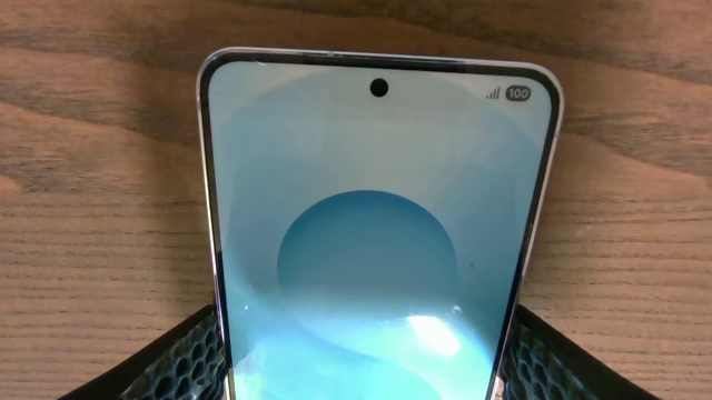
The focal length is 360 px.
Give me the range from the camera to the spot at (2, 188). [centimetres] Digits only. 8.3
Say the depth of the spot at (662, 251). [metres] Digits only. 0.087
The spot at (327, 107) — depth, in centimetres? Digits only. 6.9
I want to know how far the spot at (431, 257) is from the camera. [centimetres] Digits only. 8.0
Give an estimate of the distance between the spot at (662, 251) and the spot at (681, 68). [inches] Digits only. 1.7
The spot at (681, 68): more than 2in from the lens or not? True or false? true
